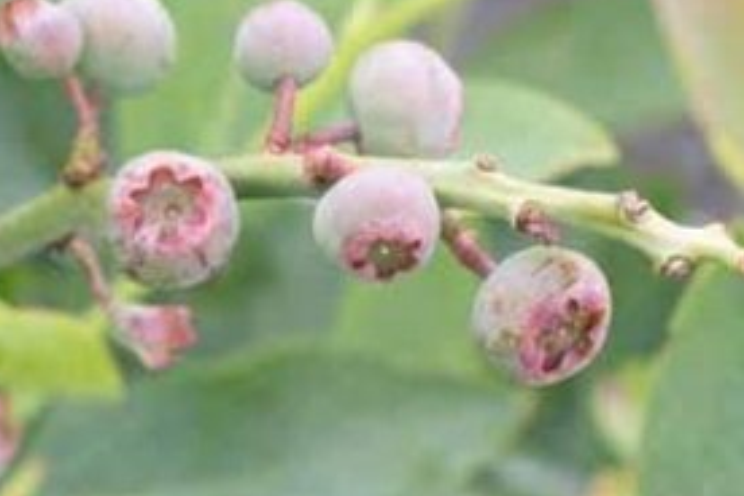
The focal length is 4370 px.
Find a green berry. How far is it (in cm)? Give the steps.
Location: (543, 314)
Endpoints: (491, 362), (597, 265)
Size in pixels = sqrt((597 - 491)^2 + (362 - 265)^2) = 144 px
True size ≈ 1.0 cm
Distance from the camera = focal length * true size / size in pixels = 4370 * 1.0 / 144 = 30.3 cm
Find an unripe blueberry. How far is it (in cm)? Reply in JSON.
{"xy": [173, 219], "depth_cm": 31.1}
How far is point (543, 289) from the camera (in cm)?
30.6
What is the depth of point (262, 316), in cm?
50.2
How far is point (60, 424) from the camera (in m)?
0.442
